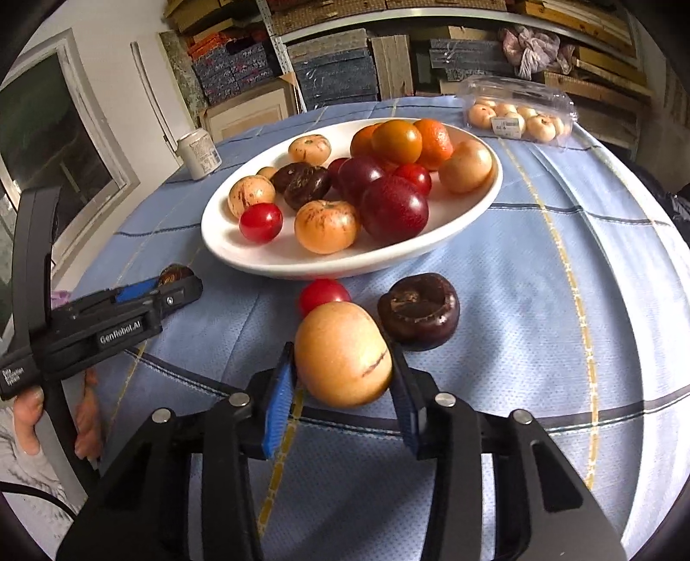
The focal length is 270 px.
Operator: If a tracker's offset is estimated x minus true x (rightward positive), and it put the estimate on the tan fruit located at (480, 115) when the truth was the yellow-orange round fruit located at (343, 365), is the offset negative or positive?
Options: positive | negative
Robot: positive
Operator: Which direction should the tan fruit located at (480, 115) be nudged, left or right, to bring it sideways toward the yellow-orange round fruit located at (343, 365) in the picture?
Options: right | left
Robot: left
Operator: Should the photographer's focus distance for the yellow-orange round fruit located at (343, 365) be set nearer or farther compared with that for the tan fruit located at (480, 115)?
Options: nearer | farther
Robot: nearer
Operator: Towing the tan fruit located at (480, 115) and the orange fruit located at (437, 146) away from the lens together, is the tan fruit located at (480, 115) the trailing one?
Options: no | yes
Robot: no
